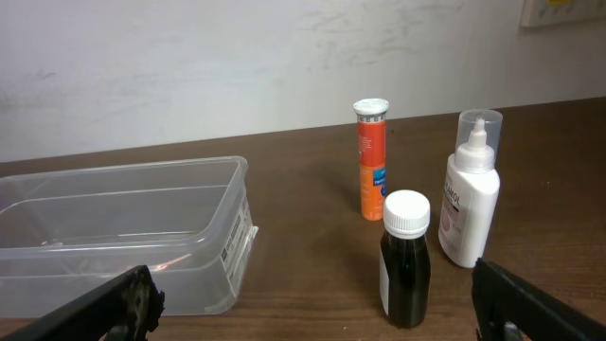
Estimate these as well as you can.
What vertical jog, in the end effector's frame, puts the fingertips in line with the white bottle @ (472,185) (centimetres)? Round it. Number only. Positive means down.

4

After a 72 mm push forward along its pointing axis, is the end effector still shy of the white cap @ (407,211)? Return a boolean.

True

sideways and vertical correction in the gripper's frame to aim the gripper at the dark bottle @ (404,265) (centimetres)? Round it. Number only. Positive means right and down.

[7, 8]

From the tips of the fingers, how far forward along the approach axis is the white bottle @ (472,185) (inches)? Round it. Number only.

6

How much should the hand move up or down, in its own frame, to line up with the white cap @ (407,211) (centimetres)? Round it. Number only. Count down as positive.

4

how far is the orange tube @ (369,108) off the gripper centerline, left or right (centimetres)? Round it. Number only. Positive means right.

7

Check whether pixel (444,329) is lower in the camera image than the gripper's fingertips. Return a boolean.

True

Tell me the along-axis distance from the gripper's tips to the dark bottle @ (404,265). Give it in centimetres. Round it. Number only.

10

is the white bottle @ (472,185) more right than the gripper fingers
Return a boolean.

True

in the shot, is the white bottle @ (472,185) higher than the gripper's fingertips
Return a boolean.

True

